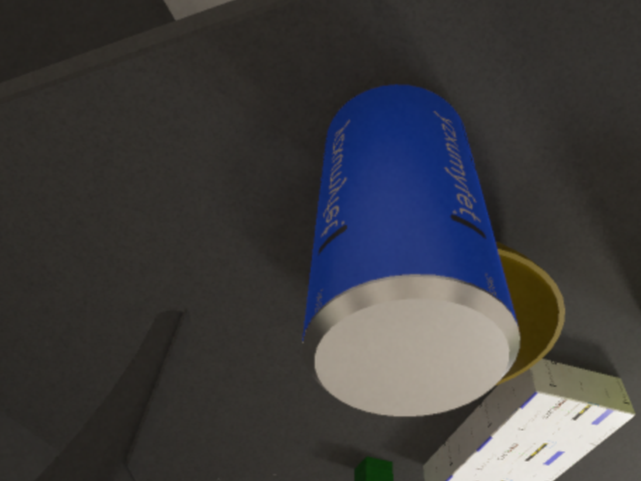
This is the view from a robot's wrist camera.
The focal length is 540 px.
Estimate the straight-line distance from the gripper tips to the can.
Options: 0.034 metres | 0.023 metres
0.034 metres
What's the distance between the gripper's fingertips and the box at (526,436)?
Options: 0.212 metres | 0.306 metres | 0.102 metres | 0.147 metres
0.306 metres
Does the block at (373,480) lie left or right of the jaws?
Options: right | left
left
